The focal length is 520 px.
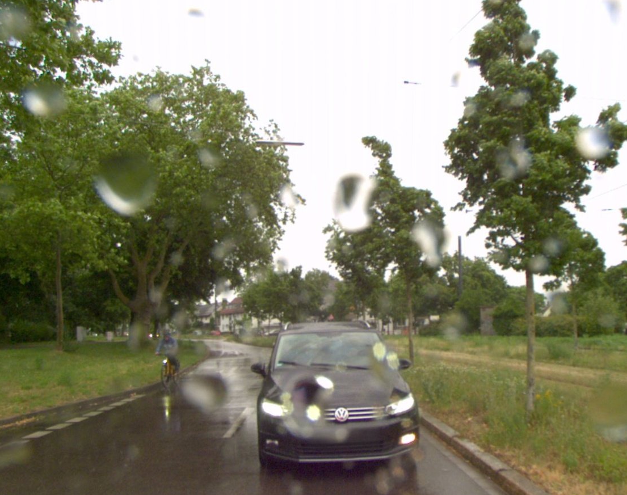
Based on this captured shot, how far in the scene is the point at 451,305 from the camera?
67394mm

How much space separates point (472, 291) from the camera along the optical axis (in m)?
56.1

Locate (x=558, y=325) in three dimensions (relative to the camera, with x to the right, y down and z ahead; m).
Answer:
(19.89, 6.40, 41.16)

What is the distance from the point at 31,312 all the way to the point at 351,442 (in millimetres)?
50759

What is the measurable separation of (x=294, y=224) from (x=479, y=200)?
21.4 metres

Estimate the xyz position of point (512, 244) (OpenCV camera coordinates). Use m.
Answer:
(2.70, -0.01, 7.09)

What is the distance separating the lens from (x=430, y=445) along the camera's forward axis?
6.68 meters

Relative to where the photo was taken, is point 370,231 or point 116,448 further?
point 370,231

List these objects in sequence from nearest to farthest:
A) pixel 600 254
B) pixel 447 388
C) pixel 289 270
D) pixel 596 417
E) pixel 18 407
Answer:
pixel 596 417
pixel 447 388
pixel 18 407
pixel 600 254
pixel 289 270

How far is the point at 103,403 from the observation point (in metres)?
11.8

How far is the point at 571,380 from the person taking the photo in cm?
1357

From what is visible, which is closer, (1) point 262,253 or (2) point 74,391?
(2) point 74,391

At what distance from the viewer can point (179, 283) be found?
39.1m

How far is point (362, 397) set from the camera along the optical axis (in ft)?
16.5

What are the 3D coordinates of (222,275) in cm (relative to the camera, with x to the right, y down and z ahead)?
(-697, 237, 4016)

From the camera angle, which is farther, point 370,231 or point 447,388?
point 370,231

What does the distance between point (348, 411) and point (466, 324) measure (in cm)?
5418

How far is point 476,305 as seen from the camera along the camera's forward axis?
55.2m

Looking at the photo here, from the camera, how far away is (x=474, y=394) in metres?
8.97

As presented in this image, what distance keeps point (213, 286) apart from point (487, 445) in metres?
34.7

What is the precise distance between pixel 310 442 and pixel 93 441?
4823mm

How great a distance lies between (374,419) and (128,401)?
31.4ft

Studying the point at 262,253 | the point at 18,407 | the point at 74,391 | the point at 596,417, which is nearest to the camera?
the point at 596,417
